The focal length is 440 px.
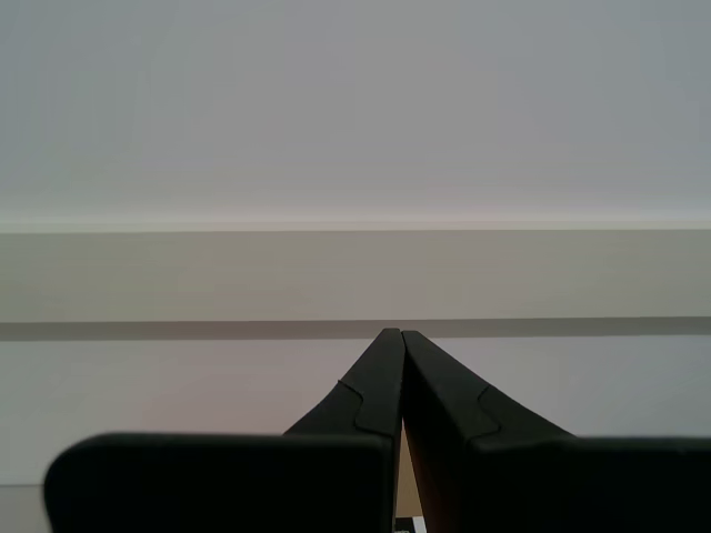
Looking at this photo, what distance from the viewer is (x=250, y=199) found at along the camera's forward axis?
48.2 cm

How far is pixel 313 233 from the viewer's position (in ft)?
1.547
